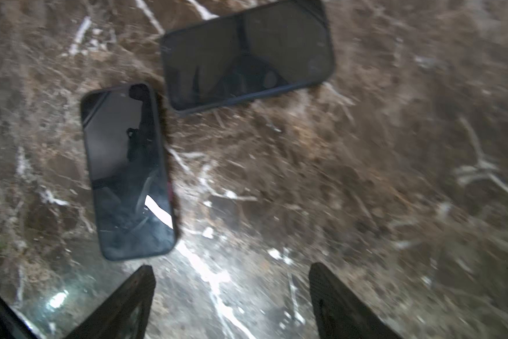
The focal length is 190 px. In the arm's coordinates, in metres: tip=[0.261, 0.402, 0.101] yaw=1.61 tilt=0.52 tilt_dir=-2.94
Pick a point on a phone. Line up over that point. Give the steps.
Phone: at (128, 171)
Where the gripper would land: (238, 226)
Error right in the image ≈ -0.101 m
Error up in the image ≈ 0.048 m
Image right, in the arm's axes = (cos(yaw), sin(yaw)) = (cos(1.61), sin(1.61)) = (-0.039, 0.999)
Image up, in the arm's axes = (-sin(yaw), cos(yaw)) = (-0.999, -0.039)
Move = error right · image right + error up · image up = -0.101 · (-0.039, 0.999) + 0.048 · (-0.999, -0.039) = (-0.044, -0.103) m
Goal = tip + move = (0.261, 0.402) + (-0.044, -0.103) = (0.217, 0.299) m
Length of the move = √((-0.044)² + (-0.103)²) = 0.112 m
Lined up already (within 0.02 m)? 0.112 ≥ 0.02, so no
